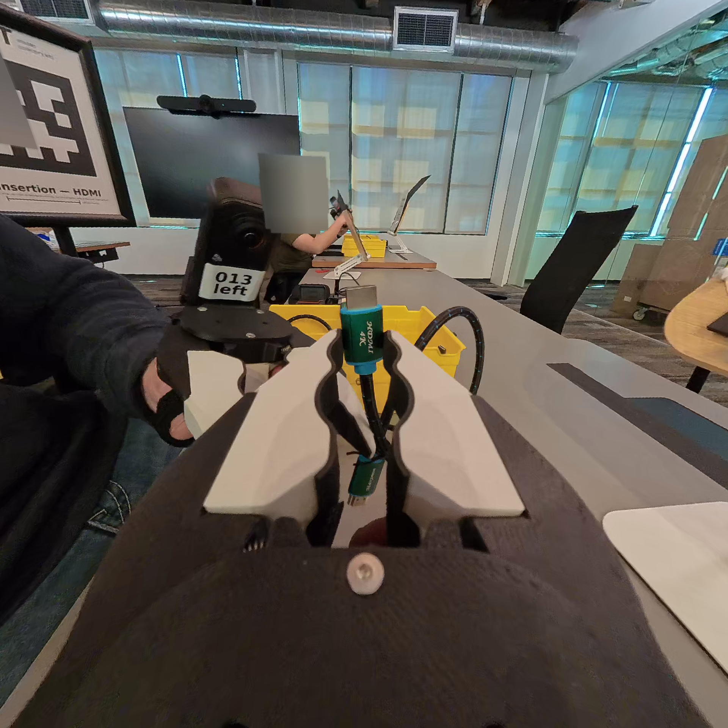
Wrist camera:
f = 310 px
distance from camera to the point at (11, 517) in centimeters?

23 centimetres.

Range to the point at (254, 34) in centimeters?

326 centimetres.

how far between the point at (254, 34) and the point at (439, 33)
Give it in centimeters.

198 centimetres.

closer to camera: the point at (400, 426) or the point at (439, 33)?

The point at (400, 426).

Does the gap between the lens and the point at (689, 213) exceed 200 centimetres?

Yes.

Tell me how far into the scene the point at (546, 477) sits, measured from the camera. Give it in centimeters.

7 centimetres.

Give me the direct distance from the point at (382, 8) to the point at (689, 213). Give it in centimeters.

394 centimetres.

Estimate the camera's range to the point at (382, 8). Give it in centimeters.

350 centimetres.

